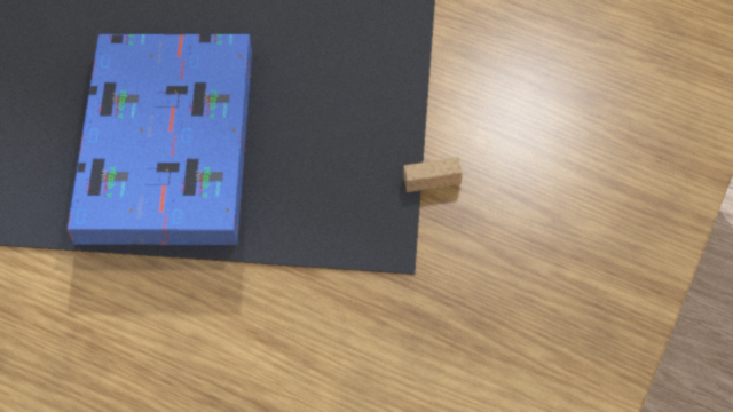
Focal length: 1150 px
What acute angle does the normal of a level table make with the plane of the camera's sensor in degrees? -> 60
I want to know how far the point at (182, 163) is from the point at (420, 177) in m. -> 0.23
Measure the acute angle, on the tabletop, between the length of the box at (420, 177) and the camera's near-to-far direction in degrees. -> 82
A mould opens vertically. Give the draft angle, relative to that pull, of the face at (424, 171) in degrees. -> 89
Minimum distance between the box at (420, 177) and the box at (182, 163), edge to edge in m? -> 0.16
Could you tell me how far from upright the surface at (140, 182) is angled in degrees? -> 90
